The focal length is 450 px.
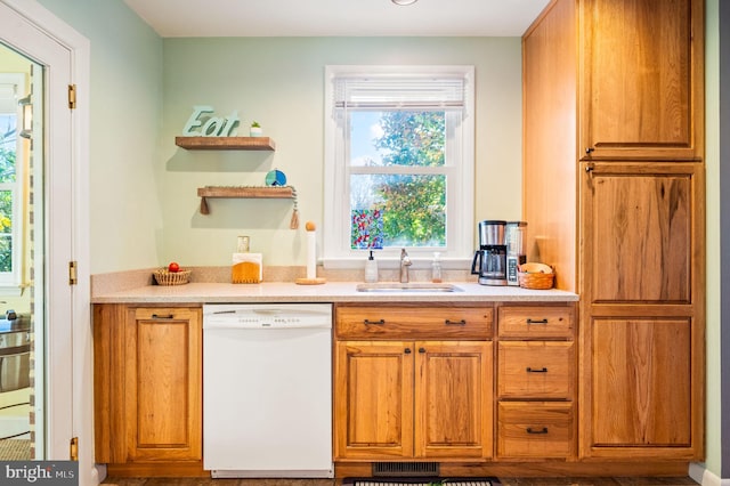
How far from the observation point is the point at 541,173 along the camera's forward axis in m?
2.64

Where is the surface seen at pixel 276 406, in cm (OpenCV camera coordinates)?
(-43, 80, 220)

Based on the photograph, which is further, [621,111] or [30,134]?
[621,111]

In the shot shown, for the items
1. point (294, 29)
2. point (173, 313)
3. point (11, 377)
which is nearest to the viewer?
point (11, 377)

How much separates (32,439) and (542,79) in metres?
3.09

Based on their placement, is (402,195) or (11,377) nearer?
(11,377)

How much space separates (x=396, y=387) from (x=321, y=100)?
1.80m

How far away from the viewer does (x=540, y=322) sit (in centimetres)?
225

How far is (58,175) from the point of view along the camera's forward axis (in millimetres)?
1991

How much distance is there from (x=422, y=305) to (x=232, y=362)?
971 millimetres

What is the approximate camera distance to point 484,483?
226cm

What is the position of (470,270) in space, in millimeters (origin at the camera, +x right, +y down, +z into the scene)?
(672, 178, 2879)

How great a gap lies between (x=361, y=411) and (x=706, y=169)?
2070 mm

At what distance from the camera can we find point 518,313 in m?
2.25

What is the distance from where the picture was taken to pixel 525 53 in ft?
9.30

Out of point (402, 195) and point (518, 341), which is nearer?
point (518, 341)

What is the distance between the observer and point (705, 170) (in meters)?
2.22

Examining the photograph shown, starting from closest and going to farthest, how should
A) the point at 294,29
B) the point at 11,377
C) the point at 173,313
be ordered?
1. the point at 11,377
2. the point at 173,313
3. the point at 294,29

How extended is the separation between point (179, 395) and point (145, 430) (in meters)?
0.24

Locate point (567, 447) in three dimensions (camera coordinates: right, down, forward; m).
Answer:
(1.00, 1.01, 2.23)

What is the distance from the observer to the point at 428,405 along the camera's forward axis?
2229 millimetres

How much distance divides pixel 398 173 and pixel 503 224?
0.74 meters

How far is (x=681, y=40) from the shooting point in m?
2.22
